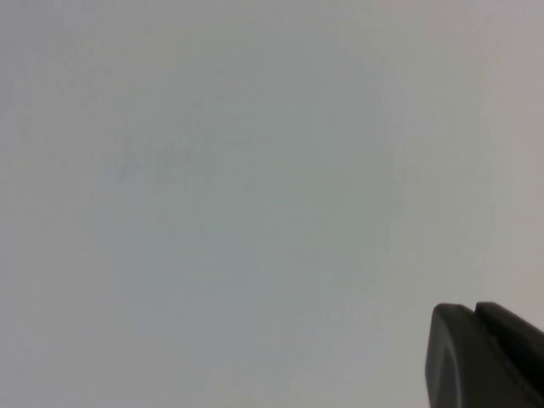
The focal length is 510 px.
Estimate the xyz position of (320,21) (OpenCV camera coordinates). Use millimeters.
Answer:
(37, -135, 366)

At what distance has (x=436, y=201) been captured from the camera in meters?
0.380

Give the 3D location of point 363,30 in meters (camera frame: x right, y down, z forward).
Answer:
(0.067, -0.128, 0.365)

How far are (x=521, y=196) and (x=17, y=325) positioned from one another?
0.392 m

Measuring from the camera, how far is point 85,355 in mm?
401

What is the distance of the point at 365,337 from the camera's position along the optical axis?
397 millimetres

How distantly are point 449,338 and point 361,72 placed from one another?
299 millimetres

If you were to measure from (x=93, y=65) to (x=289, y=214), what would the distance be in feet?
0.585

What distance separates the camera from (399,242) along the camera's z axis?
0.385m

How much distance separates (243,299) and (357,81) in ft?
0.602

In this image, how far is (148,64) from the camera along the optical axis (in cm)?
37.1

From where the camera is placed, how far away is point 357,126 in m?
0.373

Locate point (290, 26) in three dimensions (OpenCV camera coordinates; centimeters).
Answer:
(1.5, -13.1, 36.6)

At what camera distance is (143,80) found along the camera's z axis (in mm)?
372

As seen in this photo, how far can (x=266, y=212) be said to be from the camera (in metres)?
0.384

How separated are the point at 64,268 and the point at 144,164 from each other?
10.1 centimetres

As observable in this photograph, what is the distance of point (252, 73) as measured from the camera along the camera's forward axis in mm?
370

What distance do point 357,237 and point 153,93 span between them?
0.184 meters
